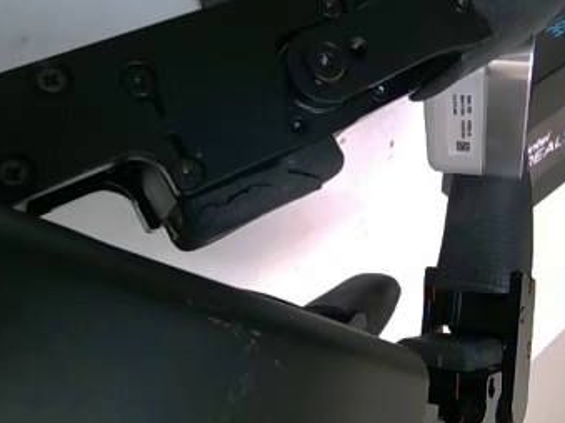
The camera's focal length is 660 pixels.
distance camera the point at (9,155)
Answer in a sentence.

Along the camera's viewing axis, the point at (9,155) is 76 millimeters out.

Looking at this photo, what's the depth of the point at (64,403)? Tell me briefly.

The camera depth at the point at (64,403) is 60 millimeters.

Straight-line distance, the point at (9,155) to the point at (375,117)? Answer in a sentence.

The vector from the point at (9,155) to the point at (375,117) has a length of 192 millimeters.

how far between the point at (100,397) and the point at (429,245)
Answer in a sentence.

From the point at (100,397) to the point at (429,245) it is 301 millimeters.

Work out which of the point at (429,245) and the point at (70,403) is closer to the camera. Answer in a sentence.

Looking at the point at (429,245) and the point at (70,403), the camera sits closer to the point at (70,403).

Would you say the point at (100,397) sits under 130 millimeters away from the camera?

Yes.

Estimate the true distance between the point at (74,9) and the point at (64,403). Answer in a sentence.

The vector from the point at (74,9) to the point at (64,403) has a length of 125 millimeters.

